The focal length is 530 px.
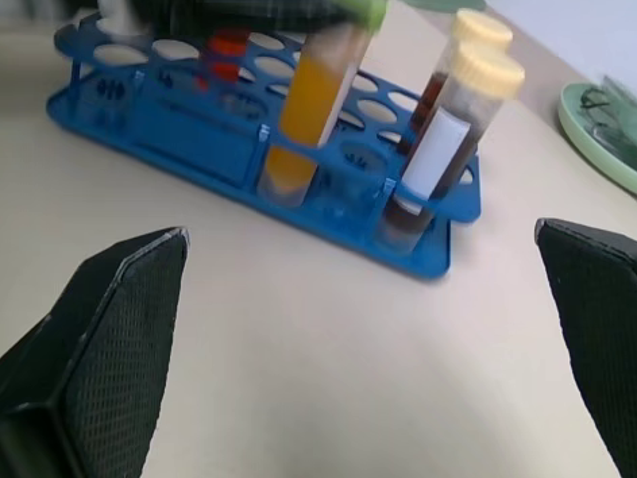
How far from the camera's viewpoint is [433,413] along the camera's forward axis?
0.25 meters

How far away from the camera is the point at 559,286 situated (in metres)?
0.10

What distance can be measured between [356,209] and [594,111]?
379mm

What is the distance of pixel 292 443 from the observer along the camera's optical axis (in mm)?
218

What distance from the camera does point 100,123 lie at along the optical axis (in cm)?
28.9

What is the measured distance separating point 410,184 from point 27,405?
0.752ft

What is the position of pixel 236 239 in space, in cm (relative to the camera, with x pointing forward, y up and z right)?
(28.1, 0.0, -4.3)

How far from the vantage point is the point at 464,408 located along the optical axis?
25.8cm

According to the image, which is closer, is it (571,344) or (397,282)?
(571,344)

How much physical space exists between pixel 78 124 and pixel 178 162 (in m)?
0.06

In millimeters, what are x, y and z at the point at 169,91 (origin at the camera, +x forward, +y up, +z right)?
(275, 77, -78)

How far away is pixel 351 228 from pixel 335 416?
0.10 metres

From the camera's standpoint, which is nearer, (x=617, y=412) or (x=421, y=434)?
(x=617, y=412)

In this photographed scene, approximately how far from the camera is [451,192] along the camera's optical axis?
0.931 feet

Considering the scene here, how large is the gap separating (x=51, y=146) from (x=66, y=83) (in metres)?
0.06

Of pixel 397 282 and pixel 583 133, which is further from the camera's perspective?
pixel 583 133

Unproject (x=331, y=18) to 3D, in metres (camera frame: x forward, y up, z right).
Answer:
(0.231, 0.098, 0.006)

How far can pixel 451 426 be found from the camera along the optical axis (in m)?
0.25

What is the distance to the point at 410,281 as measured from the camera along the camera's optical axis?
0.995ft

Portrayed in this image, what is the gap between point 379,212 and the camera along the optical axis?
0.916 ft

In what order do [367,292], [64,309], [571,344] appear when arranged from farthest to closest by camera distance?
[367,292] > [571,344] > [64,309]

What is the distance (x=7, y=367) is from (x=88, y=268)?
1.9 centimetres

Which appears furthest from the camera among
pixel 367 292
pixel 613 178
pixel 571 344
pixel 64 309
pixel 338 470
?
pixel 613 178
